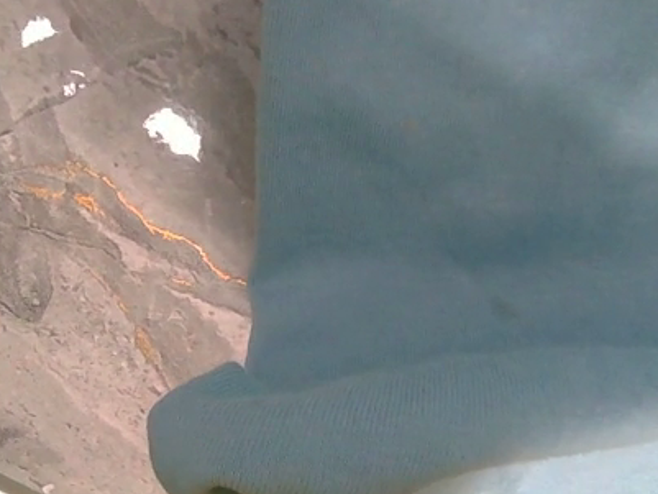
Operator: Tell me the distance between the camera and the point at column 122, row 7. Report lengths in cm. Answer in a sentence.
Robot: From the lens, the point at column 122, row 7 is about 10.1 cm away.
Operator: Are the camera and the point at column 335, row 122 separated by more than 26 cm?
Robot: nope
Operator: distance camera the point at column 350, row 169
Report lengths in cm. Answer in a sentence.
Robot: Along the camera's viewing axis, the point at column 350, row 169 is 11.1 cm out.
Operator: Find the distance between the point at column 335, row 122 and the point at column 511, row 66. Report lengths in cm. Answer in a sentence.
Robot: Taking depth into account, the point at column 335, row 122 and the point at column 511, row 66 are 2.9 cm apart.
